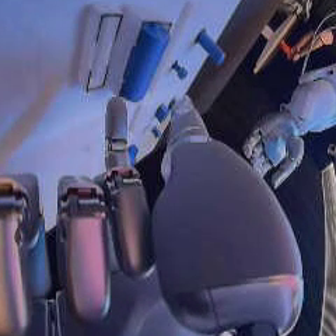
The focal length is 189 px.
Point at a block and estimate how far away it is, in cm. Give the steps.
Location: (146, 58)
Edge pixels: (130, 55), (157, 66)
Apparent size = sqrt((157 - 130)**2 + (66 - 55)**2) = 29 px
Actual size ~ 2.3 cm
Depth = focal length * actual size / apparent size = 189 * 2.3 / 29 = 15.0 cm
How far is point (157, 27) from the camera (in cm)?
13.9
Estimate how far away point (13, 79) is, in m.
0.098
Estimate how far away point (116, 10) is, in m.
0.117
